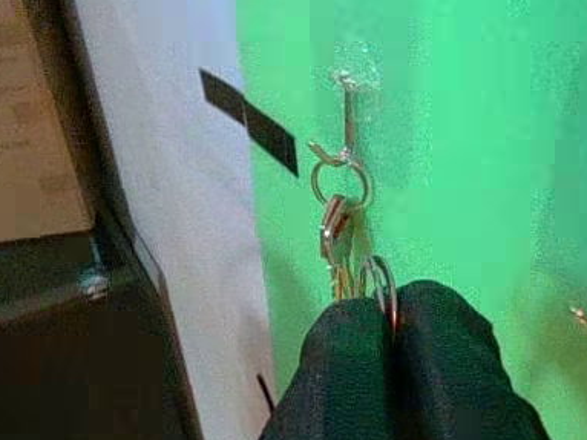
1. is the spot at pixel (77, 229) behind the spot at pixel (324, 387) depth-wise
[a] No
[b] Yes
b
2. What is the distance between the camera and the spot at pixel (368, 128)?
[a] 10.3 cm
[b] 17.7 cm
b
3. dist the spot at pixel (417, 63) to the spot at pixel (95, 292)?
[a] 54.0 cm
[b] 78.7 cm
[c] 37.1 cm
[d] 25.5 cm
a
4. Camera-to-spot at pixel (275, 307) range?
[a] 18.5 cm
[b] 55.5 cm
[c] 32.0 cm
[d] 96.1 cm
c
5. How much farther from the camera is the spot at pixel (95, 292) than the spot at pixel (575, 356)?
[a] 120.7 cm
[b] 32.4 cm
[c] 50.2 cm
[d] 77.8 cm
c
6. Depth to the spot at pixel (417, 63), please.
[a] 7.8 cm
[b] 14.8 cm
b
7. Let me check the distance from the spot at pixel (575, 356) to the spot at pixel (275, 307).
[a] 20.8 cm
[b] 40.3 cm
a
